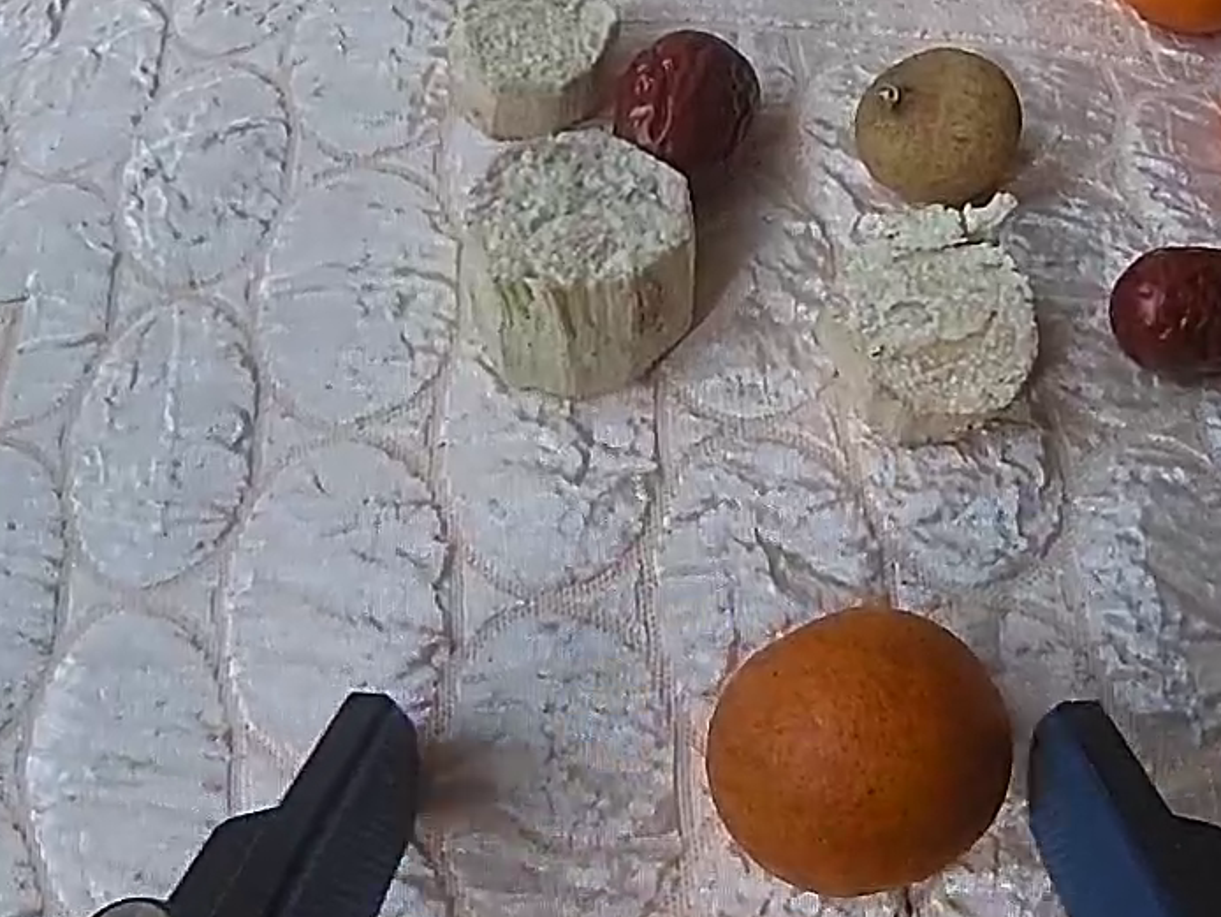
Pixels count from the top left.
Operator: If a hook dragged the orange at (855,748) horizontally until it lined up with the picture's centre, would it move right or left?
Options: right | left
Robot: left
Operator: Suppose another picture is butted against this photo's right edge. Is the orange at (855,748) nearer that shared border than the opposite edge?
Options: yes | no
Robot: yes
